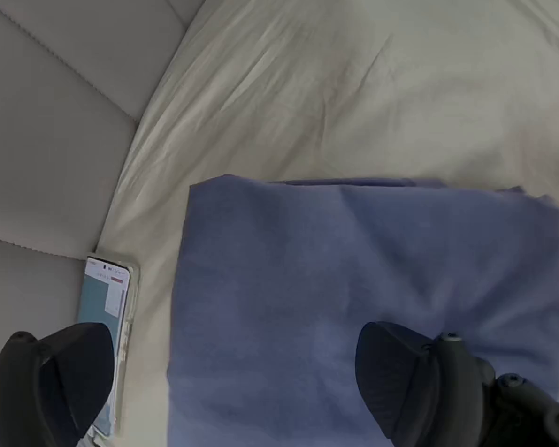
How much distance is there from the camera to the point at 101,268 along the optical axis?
0.19 meters

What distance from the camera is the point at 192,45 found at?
0.25 m

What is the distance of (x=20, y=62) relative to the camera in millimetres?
105

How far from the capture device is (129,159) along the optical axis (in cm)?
22.8

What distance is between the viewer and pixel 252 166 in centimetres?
18.2

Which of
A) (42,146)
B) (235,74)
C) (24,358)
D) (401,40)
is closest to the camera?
(24,358)

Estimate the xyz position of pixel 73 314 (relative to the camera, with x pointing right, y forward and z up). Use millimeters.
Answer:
(-189, 190, -91)

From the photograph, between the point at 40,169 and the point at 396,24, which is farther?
the point at 396,24

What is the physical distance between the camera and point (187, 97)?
0.738ft

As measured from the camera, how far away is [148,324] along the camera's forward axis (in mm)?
172

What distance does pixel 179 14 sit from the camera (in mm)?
254

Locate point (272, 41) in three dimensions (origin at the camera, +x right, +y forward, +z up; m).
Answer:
(0.000, 0.213, 0.171)

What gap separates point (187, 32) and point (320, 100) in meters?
0.23

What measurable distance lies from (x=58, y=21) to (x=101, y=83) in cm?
7.5

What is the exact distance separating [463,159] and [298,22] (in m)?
0.19

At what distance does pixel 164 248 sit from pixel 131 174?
91 millimetres

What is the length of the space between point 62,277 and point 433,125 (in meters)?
0.32

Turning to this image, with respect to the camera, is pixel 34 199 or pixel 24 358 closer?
pixel 24 358

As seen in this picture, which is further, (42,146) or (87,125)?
(87,125)

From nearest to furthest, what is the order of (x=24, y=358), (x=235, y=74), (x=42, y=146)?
1. (x=24, y=358)
2. (x=42, y=146)
3. (x=235, y=74)

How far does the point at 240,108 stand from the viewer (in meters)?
0.20

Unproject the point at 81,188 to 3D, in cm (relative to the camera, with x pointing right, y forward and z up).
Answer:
(-17.3, 18.9, 2.9)

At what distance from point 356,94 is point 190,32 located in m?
0.24
